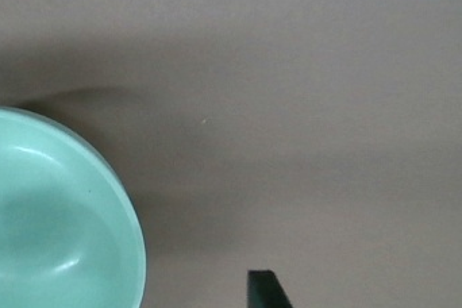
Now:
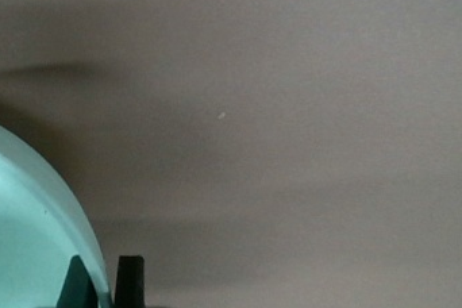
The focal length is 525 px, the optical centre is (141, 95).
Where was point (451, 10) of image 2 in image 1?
[356, 46]
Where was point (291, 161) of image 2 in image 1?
[253, 153]
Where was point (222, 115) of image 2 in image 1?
[204, 121]
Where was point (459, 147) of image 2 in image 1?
[371, 141]
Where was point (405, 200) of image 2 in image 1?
[337, 180]
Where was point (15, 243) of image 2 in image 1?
[59, 216]
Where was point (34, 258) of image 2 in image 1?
[73, 227]
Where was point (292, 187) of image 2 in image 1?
[255, 172]
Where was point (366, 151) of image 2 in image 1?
[306, 145]
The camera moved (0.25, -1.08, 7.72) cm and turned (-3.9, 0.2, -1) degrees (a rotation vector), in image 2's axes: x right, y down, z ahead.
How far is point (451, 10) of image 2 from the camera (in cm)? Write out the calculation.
In image 1: (356, 46)
Lens distortion: small
Corrected for the turn = (356, 46) rotated by (3.9, -0.2, 1) degrees = (357, 14)
Disparity in x = 357 - 451 = -94 px
Pixels from centre = 357 - 141 = 216 px
Depth = (focal length × move right - pixels from centre × move ahead) / disparity = (525 × 0.25 - 216 × 7.72) / (-94) = (131.25 - 1667.52) / (-94) = -1536.27 / (-94) = 16.3 cm
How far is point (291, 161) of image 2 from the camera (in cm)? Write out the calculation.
In image 1: (253, 153)
Lens distortion: small
Corrected for the turn = (253, 153) rotated by (3.9, -0.2, 1) degrees = (250, 119)
Disparity in y = 119 - 161 = -42 px
Pixels from centre = 119 - 95 = 24 px
Depth = (focal length × move down - pixels from centre × move ahead) / disparity = (525 × (-1.08) - 24 × 7.72) / (-42) = (-567 - 185.28) / (-42) = -752.28 / (-42) = 17.9 cm
